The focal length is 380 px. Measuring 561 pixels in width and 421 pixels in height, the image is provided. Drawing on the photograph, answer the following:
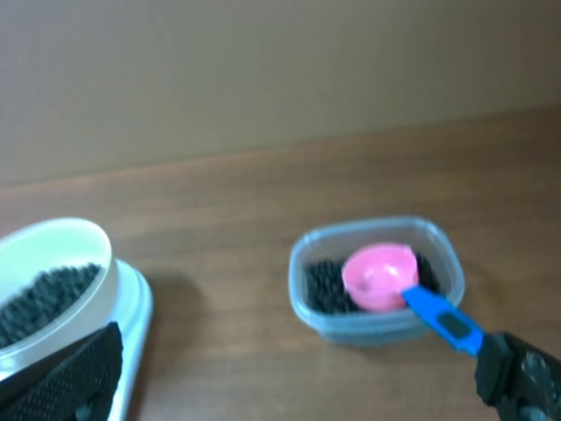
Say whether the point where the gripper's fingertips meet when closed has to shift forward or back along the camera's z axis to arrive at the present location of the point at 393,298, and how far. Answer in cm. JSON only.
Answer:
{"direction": "forward", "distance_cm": 24.1}

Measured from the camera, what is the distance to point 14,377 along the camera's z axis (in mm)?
71

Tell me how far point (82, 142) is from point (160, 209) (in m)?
0.210

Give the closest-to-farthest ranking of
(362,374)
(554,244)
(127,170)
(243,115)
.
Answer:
(362,374)
(554,244)
(243,115)
(127,170)

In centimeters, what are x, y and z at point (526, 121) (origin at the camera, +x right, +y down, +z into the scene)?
(40.7, -14.8, 59.6)

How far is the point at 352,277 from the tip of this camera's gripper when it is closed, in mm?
300

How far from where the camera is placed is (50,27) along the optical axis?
0.547 metres

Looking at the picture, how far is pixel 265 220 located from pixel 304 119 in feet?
0.681

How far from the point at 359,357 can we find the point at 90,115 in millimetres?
560

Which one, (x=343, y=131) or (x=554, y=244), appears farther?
(x=343, y=131)

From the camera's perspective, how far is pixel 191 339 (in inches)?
16.55

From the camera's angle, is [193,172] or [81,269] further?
[193,172]

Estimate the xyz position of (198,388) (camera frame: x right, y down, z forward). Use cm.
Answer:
(-8.0, 17.6, 37.9)

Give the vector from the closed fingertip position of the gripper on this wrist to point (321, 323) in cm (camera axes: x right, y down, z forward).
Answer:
(3.0, 6.3, 23.2)

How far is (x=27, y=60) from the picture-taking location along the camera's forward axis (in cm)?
57.8

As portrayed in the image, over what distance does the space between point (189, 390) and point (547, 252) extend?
0.418 m

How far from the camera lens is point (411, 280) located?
342 mm

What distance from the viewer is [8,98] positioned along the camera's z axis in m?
0.621

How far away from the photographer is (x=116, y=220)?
0.597 meters

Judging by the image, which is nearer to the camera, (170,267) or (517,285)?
(517,285)

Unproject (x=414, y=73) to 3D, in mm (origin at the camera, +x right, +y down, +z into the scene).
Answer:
(214, -219, 588)

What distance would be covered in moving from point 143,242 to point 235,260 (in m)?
0.149

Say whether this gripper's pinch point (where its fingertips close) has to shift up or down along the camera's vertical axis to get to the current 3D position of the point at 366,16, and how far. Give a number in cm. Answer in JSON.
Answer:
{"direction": "up", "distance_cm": 31.2}

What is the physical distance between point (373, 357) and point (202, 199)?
352mm

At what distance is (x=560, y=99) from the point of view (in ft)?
2.018

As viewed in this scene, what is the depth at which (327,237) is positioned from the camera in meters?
0.401

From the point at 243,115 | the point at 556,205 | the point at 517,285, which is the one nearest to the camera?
the point at 517,285
